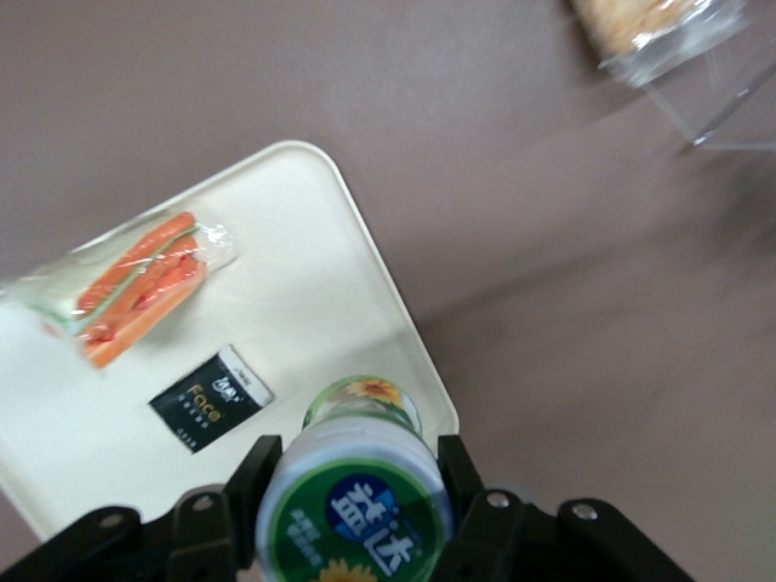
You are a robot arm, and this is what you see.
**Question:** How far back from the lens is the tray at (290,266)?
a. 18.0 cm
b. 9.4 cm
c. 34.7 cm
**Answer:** c. 34.7 cm

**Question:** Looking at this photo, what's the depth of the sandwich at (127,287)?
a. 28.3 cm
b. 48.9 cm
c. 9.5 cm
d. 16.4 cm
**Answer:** a. 28.3 cm

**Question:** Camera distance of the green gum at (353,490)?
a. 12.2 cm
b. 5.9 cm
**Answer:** a. 12.2 cm

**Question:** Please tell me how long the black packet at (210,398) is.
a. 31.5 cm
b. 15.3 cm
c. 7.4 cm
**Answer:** c. 7.4 cm

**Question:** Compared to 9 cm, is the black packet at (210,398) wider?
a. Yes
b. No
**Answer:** b. No

